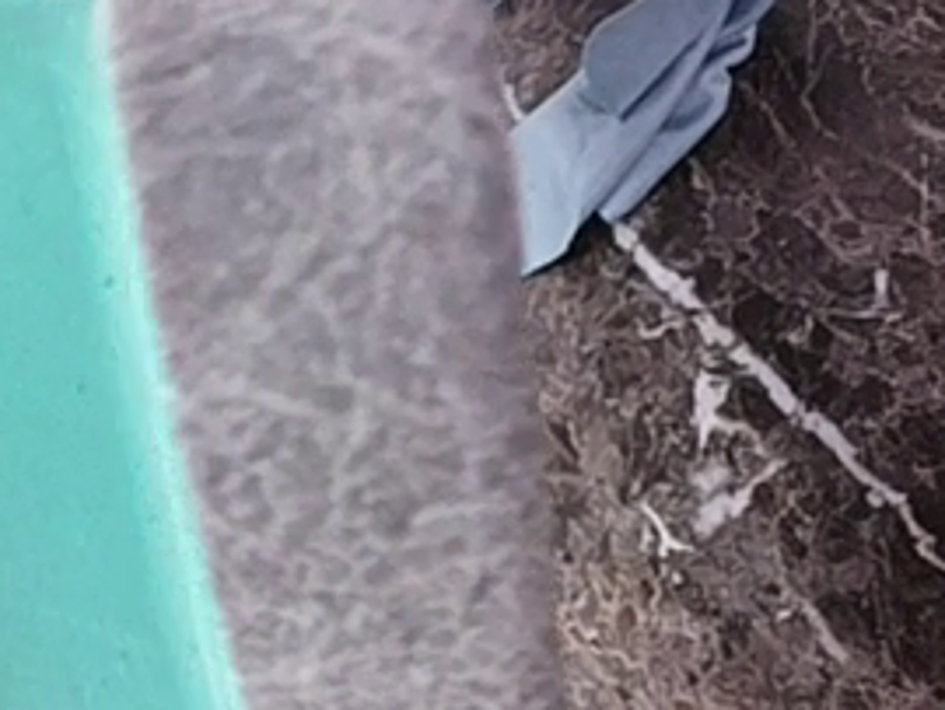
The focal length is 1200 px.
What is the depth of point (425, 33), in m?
0.049
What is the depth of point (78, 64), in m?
0.103
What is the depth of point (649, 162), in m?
0.335
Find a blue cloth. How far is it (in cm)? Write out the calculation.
Pixel: (600, 145)
Edge pixels: (587, 54), (700, 135)
Apparent size = sqrt((700 - 587)**2 + (135 - 54)**2) = 139 px
Physical size ~ 4.0 cm
Depth = focal length * physical size / apparent size = 1200 * 4.0 / 139 = 34.5 cm
